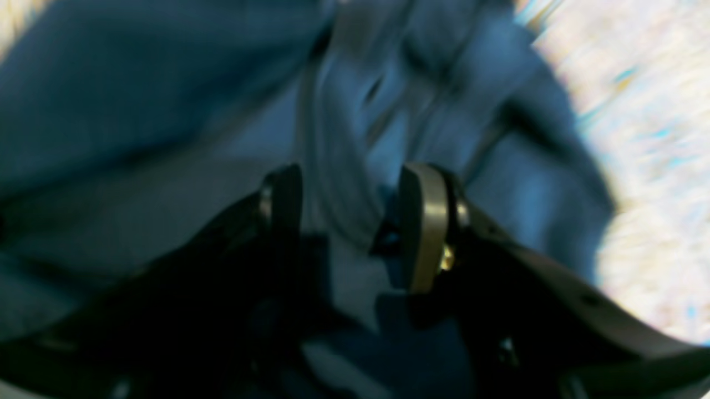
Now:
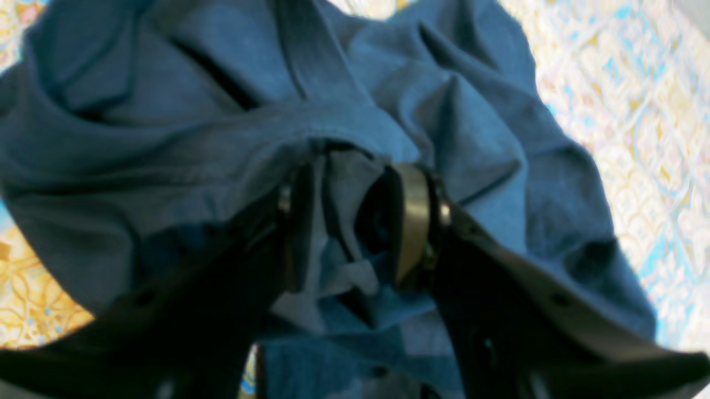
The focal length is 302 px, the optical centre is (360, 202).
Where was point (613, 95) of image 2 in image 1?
out of view
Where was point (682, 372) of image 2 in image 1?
on the gripper
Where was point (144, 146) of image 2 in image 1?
[229, 48]
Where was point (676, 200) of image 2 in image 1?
out of view
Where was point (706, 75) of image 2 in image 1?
out of view
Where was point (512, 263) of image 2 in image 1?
on the gripper
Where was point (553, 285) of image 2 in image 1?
on the gripper
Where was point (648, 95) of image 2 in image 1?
out of view
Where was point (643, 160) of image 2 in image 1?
out of view
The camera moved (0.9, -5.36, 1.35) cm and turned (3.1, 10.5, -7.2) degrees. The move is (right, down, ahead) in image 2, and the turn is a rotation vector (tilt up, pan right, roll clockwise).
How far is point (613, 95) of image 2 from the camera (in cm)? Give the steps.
In image 1: out of view, so can't triangulate
Estimated depth ≈ 28.7 cm
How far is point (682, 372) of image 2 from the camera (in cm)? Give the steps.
In image 1: it moves with the camera, so can't triangulate
Estimated depth ≈ 4.0 cm
